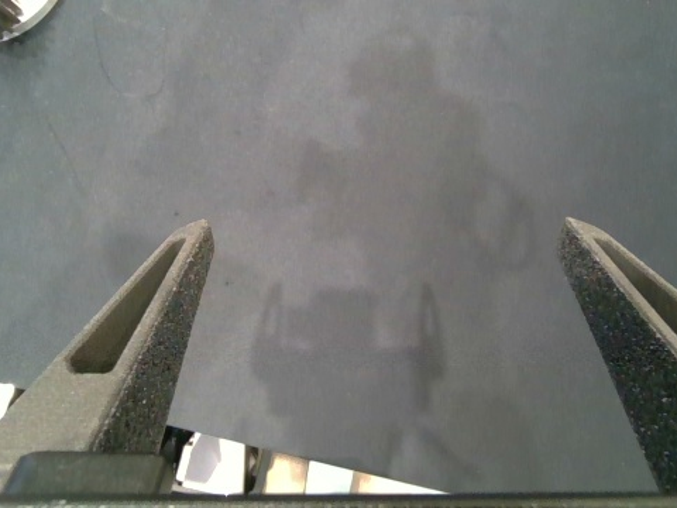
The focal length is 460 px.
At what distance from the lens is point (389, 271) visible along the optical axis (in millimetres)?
318

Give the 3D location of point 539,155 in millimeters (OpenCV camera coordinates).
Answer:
(143, -70, 324)

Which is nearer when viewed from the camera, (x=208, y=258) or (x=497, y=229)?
(x=208, y=258)

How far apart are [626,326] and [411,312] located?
0.740 ft

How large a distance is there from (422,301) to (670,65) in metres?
0.252

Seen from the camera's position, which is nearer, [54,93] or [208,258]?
[208,258]

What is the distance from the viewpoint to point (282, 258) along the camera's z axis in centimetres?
31.6

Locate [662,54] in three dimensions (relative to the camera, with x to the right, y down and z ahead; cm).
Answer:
(23.7, -14.6, 33.0)

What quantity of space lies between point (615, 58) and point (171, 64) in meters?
0.319

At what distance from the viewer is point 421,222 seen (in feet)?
1.049

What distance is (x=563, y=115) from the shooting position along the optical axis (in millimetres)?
325

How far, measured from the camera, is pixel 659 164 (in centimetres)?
32.6

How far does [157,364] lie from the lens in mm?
90

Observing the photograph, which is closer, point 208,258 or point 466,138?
point 208,258

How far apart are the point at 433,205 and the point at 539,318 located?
4.26 inches

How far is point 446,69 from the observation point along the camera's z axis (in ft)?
1.065

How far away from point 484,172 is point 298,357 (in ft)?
0.601

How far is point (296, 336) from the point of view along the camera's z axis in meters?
0.314

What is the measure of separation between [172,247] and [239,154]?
0.726 ft

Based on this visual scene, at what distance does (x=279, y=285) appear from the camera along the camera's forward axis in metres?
0.315

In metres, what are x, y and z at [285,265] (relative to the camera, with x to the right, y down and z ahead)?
(-0.036, 0.008, 0.316)
